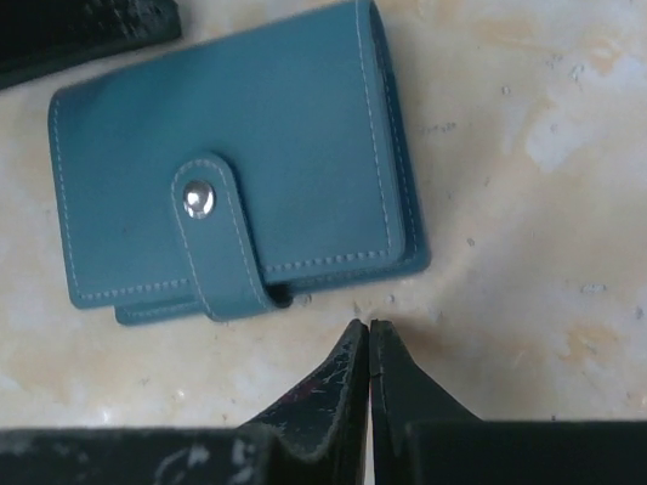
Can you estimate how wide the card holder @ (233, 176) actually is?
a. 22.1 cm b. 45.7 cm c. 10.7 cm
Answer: c
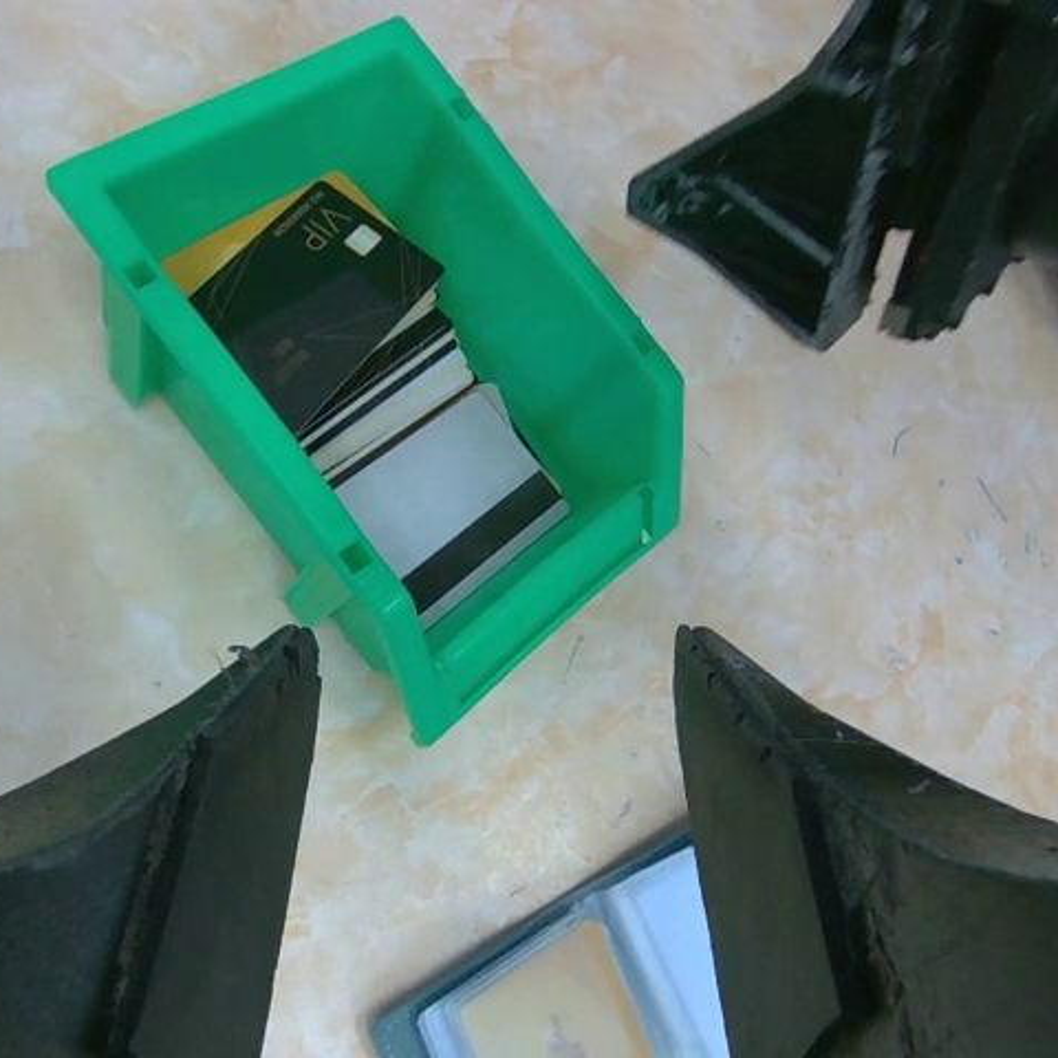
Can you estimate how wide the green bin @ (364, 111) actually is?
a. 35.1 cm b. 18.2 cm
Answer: b
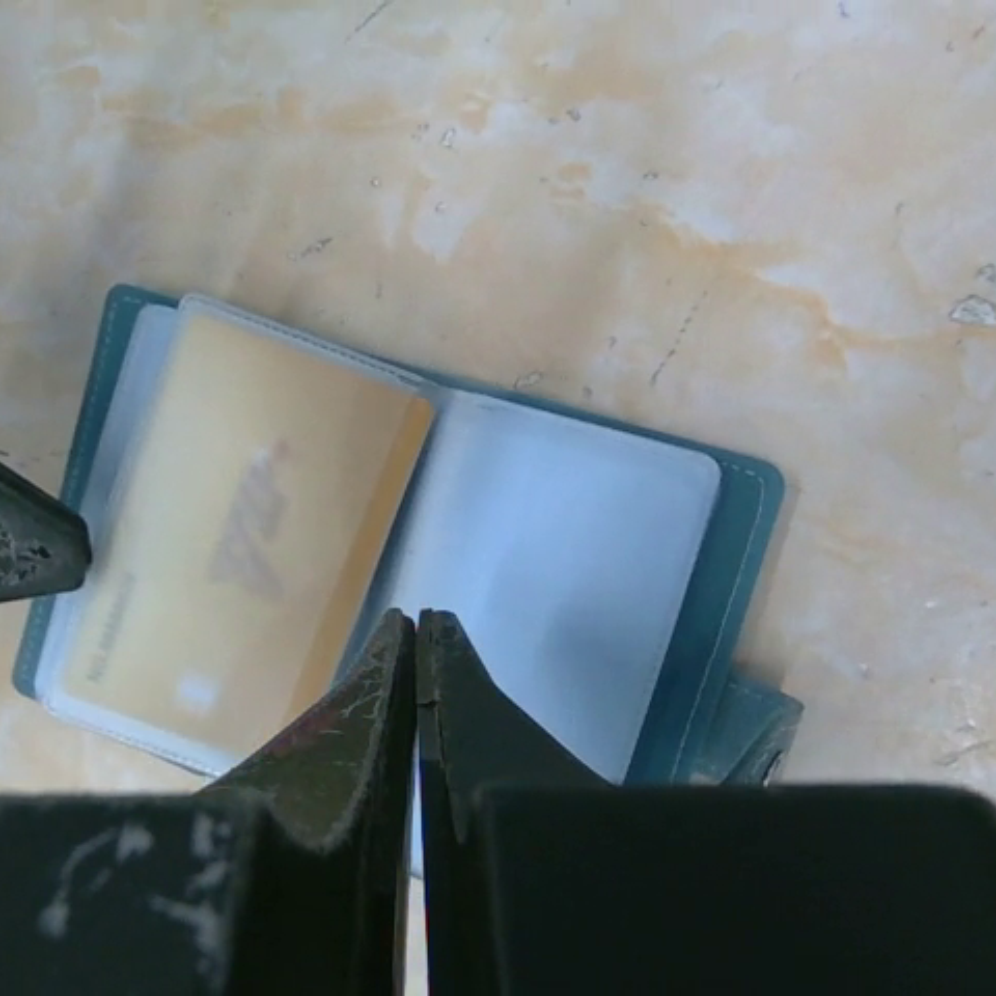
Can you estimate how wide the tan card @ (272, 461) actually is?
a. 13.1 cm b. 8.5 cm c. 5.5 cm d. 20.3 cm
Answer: c
